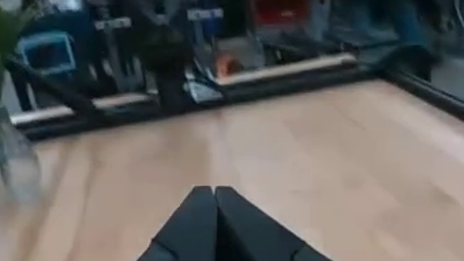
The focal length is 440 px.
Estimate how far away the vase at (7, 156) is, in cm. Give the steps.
Actual size ≈ 12.7 cm
Opposite edges: (0, 103), (14, 202)
Size in pixels = √((14 − 0)² + (202 − 103)²) = 100 px
Depth = focal length × actual size / size in pixels = 440 × 12.7 / 100 = 55.9 cm
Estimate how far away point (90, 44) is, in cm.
271.0
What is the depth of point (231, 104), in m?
0.771
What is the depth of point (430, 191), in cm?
43.8
